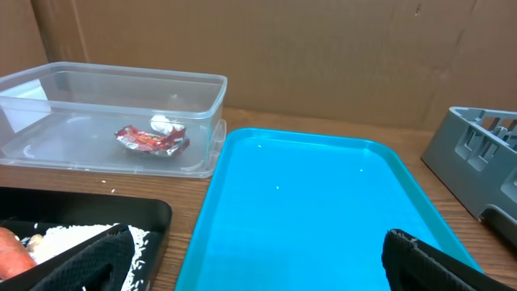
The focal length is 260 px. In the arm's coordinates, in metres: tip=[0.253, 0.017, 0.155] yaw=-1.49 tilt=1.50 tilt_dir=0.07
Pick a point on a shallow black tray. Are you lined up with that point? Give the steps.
Shallow black tray: pixel (49, 208)
Spot straight below the gripper: below the image
Error right in the image ≈ -0.212 m
Error up in the image ≈ 0.145 m
Image right, in the arm's axes = (cos(yaw), sin(yaw)) = (cos(-1.49), sin(-1.49)) = (0.081, -0.997)
Image up, in the arm's axes = (-sin(yaw), cos(yaw)) = (0.997, 0.081)
Move = error right × image right + error up × image up = -0.212 × (0.081, -0.997) + 0.145 × (0.997, 0.081) = (0.127, 0.223) m
Goal = tip + move = (0.253, 0.017) + (0.127, 0.223) = (0.380, 0.240) m
Distance to move = √(0.127² + 0.223²) = 0.257 m
Lined up (within 0.02 m)? 0.257 ≥ 0.02, so no
